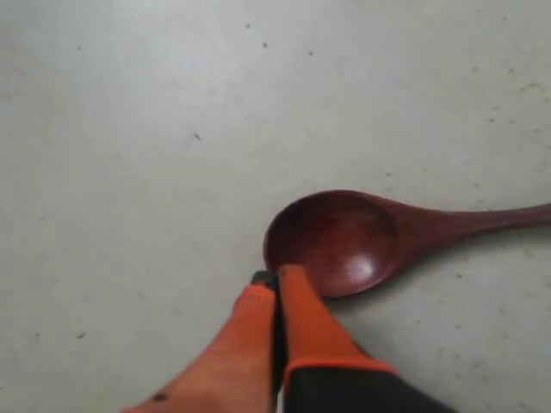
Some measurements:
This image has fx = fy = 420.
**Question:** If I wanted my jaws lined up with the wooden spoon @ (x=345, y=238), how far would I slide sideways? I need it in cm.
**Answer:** 2.6 centimeters to the right

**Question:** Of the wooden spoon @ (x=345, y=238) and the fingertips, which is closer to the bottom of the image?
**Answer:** the fingertips

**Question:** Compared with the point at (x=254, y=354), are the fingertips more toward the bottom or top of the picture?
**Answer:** top

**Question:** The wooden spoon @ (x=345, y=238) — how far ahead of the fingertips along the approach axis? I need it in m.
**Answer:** approximately 0.043 meters

